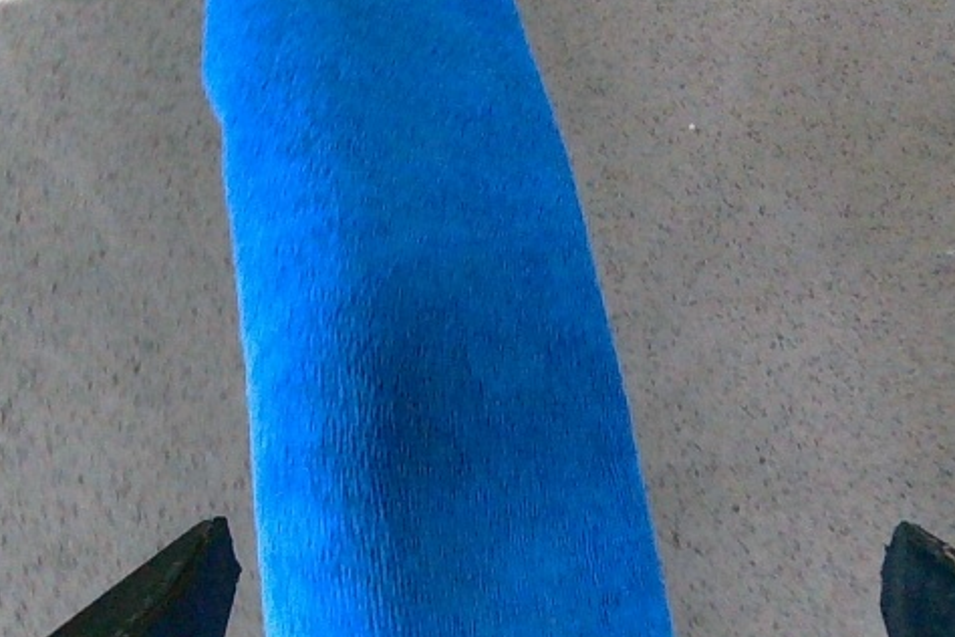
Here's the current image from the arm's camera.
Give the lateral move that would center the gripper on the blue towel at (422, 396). Best guess: 2.3 cm left.
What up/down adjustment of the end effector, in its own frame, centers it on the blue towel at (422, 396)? It's 3.1 cm down.
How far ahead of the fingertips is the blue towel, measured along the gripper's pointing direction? I'd say 9.2 cm.
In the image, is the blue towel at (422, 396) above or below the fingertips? The blue towel at (422, 396) appears above the fingertips in the image.
